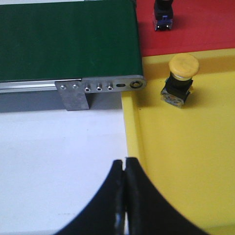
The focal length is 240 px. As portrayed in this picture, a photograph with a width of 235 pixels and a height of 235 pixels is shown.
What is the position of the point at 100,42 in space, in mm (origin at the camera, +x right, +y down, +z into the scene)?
(-24, -103, 328)

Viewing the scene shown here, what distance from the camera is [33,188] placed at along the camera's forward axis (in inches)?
12.06

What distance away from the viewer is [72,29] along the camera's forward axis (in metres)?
0.34

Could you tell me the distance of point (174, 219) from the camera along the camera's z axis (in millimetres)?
67

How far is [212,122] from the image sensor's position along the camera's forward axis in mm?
337

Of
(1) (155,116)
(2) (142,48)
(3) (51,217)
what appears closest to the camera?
(3) (51,217)

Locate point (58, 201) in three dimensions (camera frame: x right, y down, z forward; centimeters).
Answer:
(-7.1, 10.1, 29.8)

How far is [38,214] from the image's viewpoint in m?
0.29

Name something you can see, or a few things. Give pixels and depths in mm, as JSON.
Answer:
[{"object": "flat yellow tray", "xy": [213, 162], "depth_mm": 309}, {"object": "flat bright red tray", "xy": [223, 25], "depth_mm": 436}, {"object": "small yellow-capped button", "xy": [180, 79], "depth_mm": 296}]

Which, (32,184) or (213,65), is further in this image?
(213,65)

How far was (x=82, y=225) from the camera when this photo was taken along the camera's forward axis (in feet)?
0.21

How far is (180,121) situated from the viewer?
1.117ft

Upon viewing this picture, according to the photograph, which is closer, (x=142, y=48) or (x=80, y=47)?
(x=80, y=47)

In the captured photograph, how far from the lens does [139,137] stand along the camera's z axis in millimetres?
317

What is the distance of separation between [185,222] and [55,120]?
30.8 centimetres

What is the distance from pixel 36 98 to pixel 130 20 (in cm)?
18.2

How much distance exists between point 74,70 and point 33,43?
7.6 cm

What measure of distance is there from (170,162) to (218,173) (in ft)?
0.20
